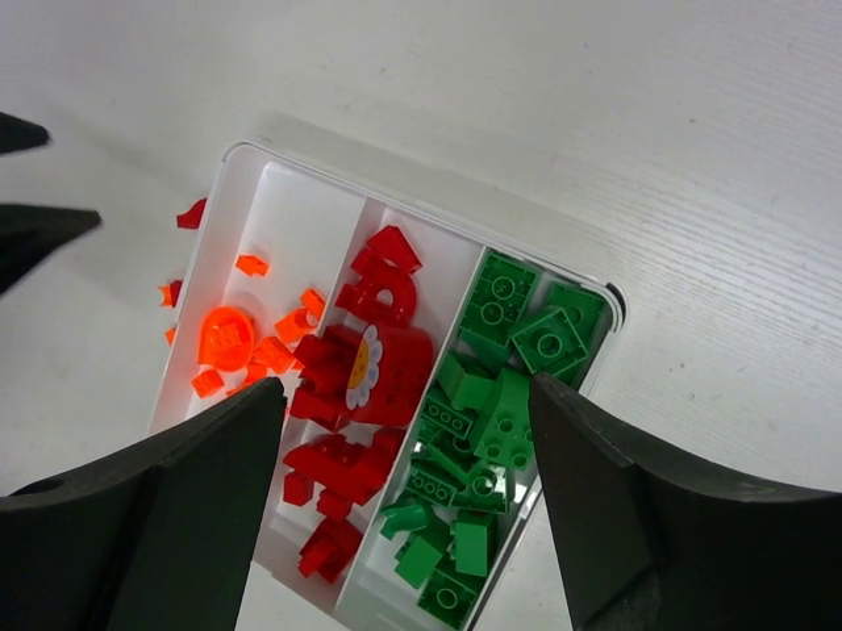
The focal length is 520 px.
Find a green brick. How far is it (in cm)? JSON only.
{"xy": [547, 342], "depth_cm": 28.5}
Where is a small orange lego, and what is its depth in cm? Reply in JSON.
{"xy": [250, 263], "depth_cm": 36.4}
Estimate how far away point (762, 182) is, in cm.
28.0
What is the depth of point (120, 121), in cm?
41.6
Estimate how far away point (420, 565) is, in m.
0.318
